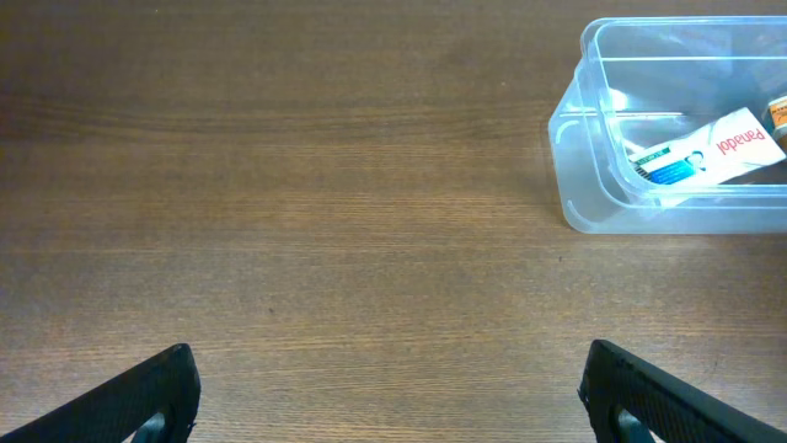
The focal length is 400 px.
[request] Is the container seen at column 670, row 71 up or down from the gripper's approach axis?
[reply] up
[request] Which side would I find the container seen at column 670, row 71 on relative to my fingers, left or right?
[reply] right
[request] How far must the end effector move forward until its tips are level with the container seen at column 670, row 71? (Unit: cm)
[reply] 26.2
